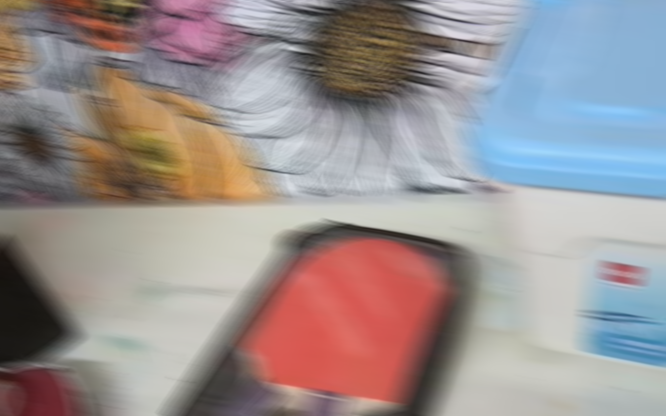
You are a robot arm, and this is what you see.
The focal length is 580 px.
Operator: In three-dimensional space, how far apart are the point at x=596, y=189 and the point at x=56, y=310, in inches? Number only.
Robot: 19.5
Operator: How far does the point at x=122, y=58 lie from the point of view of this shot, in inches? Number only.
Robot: 26.0
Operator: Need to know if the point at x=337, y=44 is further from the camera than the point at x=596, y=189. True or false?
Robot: true
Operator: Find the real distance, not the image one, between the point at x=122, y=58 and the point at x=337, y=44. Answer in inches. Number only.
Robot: 9.4
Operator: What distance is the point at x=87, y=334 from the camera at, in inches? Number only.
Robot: 22.1
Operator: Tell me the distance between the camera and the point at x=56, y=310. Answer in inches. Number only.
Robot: 22.4
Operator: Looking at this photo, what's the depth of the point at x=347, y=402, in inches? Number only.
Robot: 15.7
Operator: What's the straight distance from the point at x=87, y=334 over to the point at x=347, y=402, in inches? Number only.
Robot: 11.5
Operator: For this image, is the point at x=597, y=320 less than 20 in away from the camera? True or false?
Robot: true
